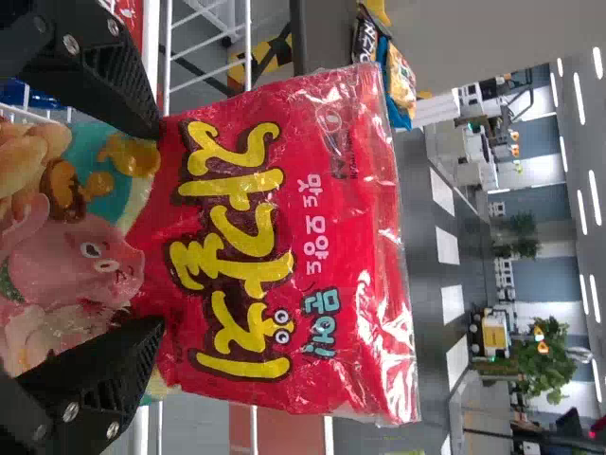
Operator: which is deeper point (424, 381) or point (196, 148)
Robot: point (424, 381)
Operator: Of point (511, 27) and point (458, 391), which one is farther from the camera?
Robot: point (458, 391)
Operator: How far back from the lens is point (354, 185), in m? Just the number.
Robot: 0.15
